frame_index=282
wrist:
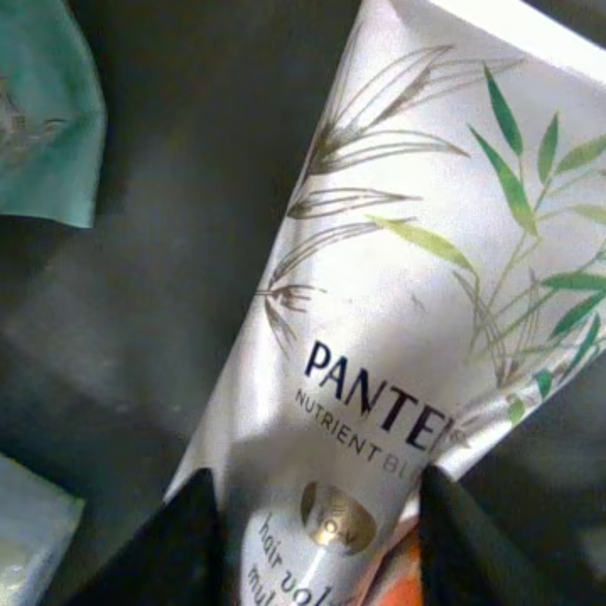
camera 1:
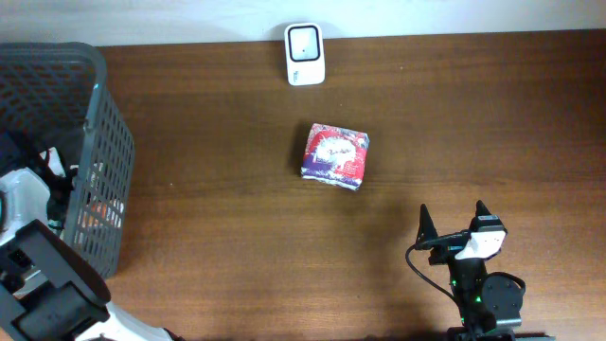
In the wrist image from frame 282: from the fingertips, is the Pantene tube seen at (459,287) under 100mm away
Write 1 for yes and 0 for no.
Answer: 1
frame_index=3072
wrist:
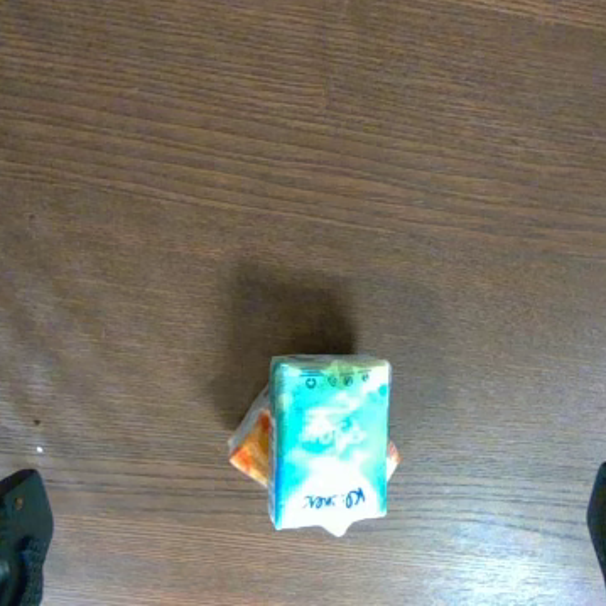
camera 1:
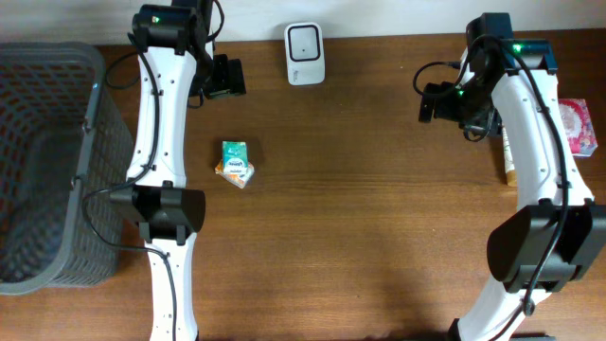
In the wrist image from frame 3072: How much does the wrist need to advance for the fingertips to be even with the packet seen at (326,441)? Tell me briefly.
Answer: Something like 118mm.
